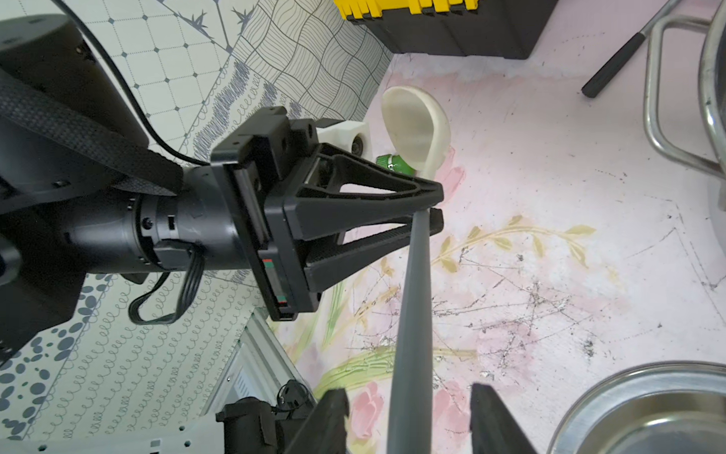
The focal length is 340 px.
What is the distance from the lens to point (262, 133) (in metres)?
0.165

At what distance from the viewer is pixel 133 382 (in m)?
0.672

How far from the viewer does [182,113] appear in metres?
0.575

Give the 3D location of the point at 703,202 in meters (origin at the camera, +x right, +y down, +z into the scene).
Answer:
(0.313, -0.020, 0.273)

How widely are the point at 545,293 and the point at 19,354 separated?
0.738 m

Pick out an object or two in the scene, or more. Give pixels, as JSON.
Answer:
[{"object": "spoon", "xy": [412, 325]}]

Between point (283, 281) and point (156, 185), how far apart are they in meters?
0.075

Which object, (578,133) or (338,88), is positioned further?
(338,88)

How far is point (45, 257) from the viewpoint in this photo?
0.631 feet

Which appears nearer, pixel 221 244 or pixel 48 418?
pixel 221 244

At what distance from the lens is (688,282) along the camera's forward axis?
267 mm

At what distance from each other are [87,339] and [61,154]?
0.583 meters

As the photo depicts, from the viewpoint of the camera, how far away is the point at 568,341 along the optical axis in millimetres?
322

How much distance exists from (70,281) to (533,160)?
1.432 feet

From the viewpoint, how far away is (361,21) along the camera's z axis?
59.5 cm

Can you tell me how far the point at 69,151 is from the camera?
6.24 inches

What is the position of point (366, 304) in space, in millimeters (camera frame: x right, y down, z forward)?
(10, 110, 533)
